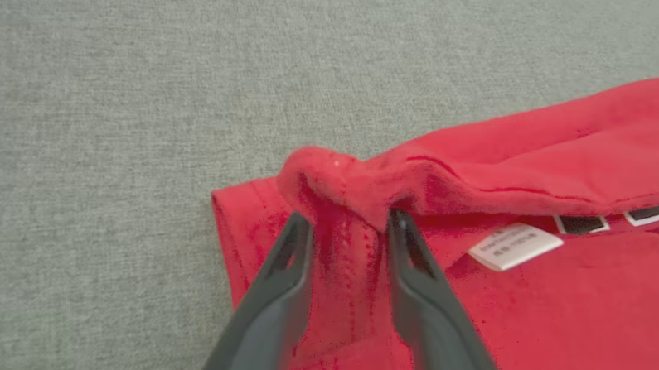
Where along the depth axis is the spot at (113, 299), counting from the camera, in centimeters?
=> 12.0 centimeters.
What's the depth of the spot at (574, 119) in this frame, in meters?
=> 0.179 meters.
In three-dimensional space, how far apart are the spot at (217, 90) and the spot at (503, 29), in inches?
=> 6.9 inches.
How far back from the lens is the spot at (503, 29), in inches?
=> 9.4 inches.
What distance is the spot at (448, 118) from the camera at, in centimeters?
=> 18.9 centimeters.
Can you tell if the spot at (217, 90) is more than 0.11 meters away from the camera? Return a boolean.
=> True
